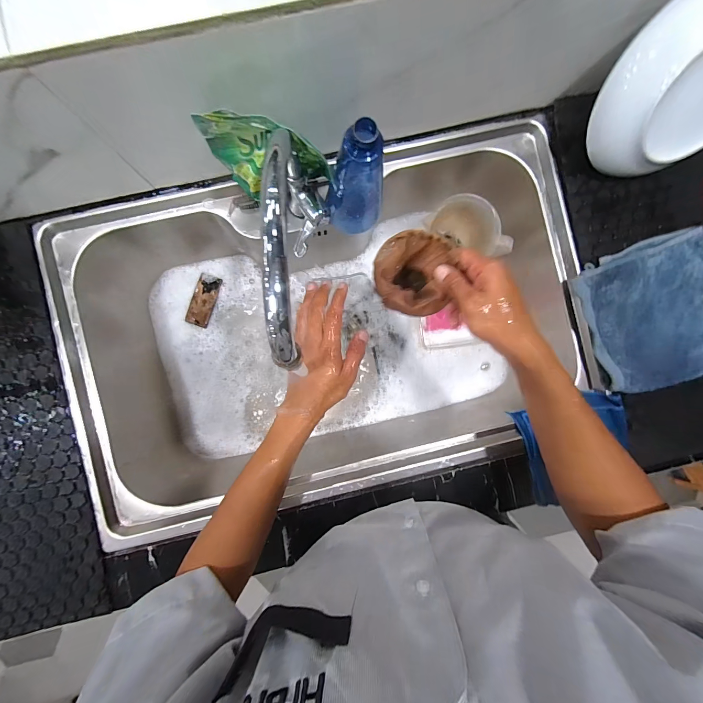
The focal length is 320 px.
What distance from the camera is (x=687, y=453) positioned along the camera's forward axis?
491 millimetres

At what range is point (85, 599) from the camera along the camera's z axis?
0.467 metres

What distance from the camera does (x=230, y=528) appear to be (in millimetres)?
348

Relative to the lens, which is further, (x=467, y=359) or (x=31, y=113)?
(x=467, y=359)

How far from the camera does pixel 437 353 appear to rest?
676 mm

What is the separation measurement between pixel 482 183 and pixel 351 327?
14.12 inches

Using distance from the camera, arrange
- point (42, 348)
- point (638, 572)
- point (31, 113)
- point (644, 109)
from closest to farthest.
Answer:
1. point (638, 572)
2. point (31, 113)
3. point (644, 109)
4. point (42, 348)

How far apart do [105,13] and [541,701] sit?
57.6 cm

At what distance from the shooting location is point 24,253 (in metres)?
0.463

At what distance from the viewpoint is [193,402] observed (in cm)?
66.5

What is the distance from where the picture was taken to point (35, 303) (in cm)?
46.3

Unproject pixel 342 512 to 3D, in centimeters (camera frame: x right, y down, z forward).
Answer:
(-1.4, 23.7, 47.6)

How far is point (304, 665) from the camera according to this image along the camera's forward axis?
21.2cm

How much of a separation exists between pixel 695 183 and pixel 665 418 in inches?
14.00

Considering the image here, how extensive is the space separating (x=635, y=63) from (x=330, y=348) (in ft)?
1.624

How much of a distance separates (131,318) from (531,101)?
0.771 metres

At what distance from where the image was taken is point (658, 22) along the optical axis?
36.2cm

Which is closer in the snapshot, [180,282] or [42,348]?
[42,348]

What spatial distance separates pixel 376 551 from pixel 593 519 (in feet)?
0.777

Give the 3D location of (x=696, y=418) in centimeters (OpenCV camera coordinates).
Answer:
(53.1, 10.3, 49.5)

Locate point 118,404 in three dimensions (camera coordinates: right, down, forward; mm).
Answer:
(-379, 86, 524)

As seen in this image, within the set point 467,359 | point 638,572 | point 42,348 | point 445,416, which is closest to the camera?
point 638,572
